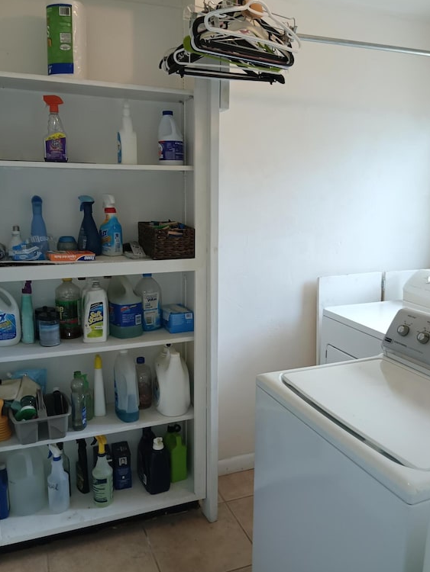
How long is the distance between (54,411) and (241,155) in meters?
1.41

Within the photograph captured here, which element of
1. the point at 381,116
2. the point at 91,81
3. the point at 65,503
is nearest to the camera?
the point at 91,81

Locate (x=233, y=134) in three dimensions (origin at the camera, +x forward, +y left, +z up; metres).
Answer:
(2.25, -0.09, 0.71)

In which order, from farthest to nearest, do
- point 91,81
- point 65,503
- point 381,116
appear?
point 381,116, point 65,503, point 91,81

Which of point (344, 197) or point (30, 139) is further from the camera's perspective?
point (344, 197)

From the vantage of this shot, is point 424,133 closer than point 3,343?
No

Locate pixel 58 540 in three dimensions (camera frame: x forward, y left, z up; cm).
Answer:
(208, 67, -109)

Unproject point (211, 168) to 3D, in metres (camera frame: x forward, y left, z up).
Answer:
(1.91, 0.02, 0.47)

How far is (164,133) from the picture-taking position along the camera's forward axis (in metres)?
1.96

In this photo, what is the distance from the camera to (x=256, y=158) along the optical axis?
2318 millimetres

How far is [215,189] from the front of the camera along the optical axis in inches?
75.5

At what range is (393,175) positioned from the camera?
2.67m

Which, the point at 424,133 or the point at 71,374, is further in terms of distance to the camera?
the point at 424,133

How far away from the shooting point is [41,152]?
1933 millimetres

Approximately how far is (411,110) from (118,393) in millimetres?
2131

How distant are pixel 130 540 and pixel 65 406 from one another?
2.18ft

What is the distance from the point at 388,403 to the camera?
1.30 m

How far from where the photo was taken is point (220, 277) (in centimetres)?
236

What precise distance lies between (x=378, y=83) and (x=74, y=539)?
2.64 meters

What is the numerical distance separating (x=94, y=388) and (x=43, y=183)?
0.90 m

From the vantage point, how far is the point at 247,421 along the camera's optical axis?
2.58 m

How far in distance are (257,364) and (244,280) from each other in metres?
0.47

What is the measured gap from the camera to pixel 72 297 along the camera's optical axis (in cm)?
199
